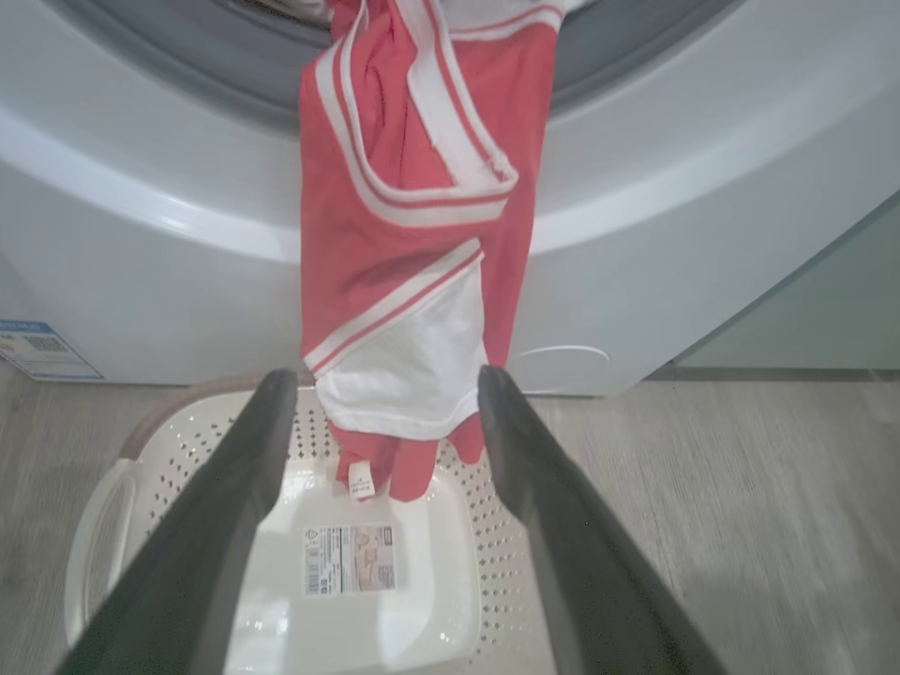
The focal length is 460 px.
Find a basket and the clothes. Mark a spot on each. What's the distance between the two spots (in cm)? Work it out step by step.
Basket: pixel (157, 470), depth: about 34.9 cm
Clothes: pixel (402, 235), depth: about 20.9 cm
Difference in the image plane: about 23.6 cm
Depth difference = 34.9 - 20.9 = 14.0 cm
Straight-line distance = sqrt(difference in the image plane^2 + depth difference^2) = sqrt(23.6^2 + 14.0^2) = 27.4 cm
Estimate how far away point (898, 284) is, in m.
0.36
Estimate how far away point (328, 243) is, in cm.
23.5
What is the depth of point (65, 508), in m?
0.44
